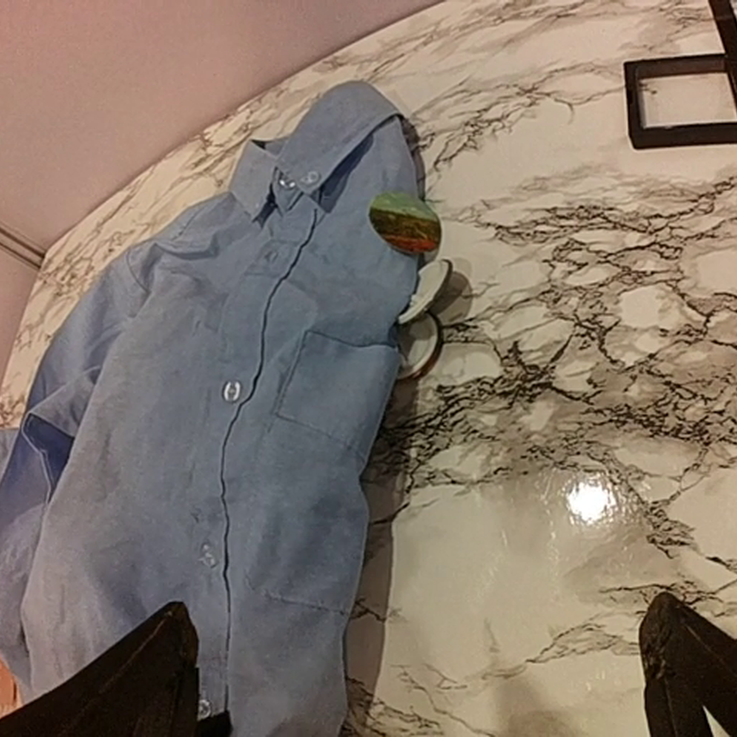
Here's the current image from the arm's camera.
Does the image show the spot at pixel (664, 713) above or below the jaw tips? In the image, the spot at pixel (664, 713) is below the jaw tips.
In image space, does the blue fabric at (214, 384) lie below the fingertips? No.
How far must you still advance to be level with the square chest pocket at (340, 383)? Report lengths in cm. 15.1 cm or so.
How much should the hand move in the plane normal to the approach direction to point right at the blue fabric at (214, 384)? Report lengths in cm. Go 10.7 cm to the left and 3.5 cm down.
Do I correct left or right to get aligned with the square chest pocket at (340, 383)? Left.
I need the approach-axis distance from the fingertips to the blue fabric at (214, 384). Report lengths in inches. Estimated 7.0 in.
